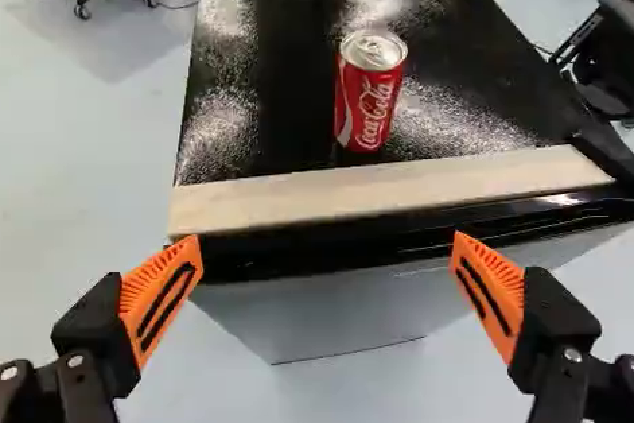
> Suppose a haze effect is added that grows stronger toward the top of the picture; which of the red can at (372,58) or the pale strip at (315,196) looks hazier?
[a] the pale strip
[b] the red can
b
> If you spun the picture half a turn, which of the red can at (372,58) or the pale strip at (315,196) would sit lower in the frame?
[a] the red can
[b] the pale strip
a
